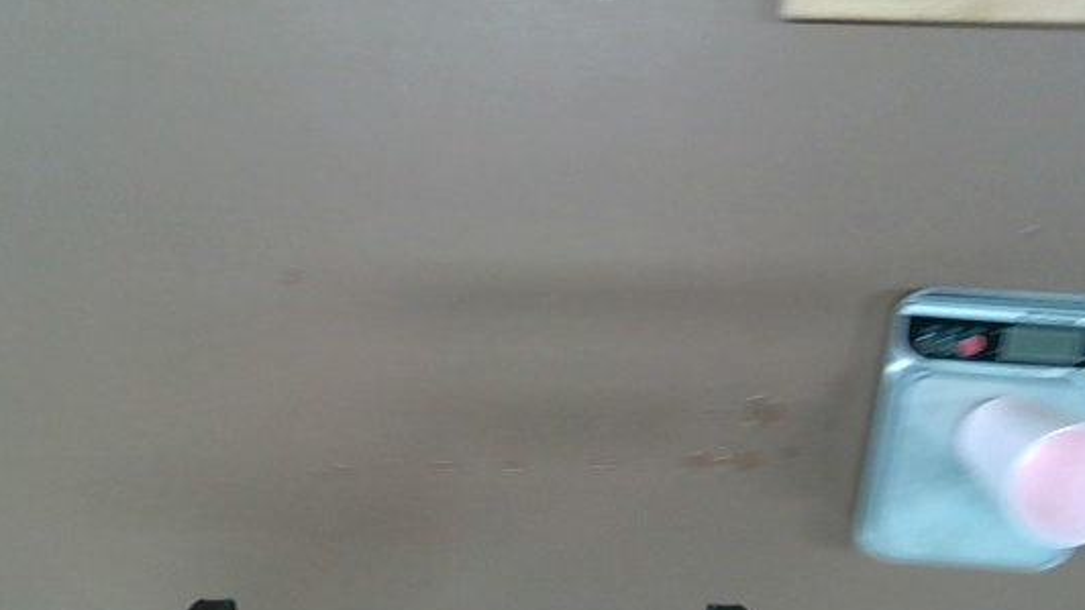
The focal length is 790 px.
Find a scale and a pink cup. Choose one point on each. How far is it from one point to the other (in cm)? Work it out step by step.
Scale: pixel (969, 349), depth ≈ 53.5 cm
Pink cup: pixel (1069, 478), depth ≈ 44.1 cm
Gap in the image plane ≈ 6.9 cm
Depth gap = 53.5 - 44.1 = 9.4 cm
Straight-line distance = sqrt(gap in the image plane^2 + depth gap^2) = sqrt(6.9^2 + 9.4^2) = 11.7 cm
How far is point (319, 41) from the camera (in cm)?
51.9
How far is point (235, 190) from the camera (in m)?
0.547
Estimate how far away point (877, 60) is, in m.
0.510
